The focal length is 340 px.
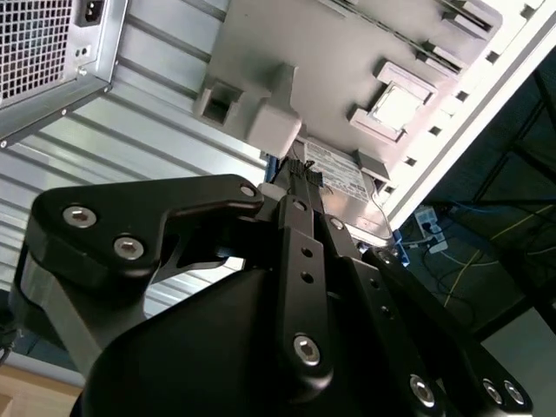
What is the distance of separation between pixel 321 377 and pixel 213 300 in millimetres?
27

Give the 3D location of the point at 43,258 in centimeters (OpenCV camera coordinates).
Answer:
(-4.7, 1.1, 6.9)

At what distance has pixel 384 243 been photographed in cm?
24.7

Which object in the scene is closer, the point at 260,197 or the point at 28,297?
the point at 28,297

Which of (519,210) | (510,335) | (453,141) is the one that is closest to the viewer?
(453,141)

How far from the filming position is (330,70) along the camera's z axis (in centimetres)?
31.9

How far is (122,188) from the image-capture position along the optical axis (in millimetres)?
86

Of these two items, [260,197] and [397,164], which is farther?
[397,164]

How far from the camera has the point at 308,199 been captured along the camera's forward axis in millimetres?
139

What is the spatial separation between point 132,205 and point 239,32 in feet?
0.898

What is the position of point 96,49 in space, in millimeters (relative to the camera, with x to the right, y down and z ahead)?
(-164, -144, 310)

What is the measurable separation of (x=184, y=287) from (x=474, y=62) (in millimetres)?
444

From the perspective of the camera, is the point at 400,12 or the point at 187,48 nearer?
the point at 400,12

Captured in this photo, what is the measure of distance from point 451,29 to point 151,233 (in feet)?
1.055

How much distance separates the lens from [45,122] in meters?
0.254

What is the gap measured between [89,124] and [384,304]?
0.381m

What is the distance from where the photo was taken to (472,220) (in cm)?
132.9

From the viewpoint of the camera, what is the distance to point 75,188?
0.078 meters

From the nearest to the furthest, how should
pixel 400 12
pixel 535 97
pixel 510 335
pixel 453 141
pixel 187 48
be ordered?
pixel 400 12 < pixel 187 48 < pixel 453 141 < pixel 535 97 < pixel 510 335

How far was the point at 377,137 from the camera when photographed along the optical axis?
1.117ft

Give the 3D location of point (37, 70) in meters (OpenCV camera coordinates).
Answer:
(-0.170, -0.096, 0.242)

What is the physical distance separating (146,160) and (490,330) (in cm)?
183.8

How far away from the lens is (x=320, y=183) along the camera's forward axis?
15.8 centimetres
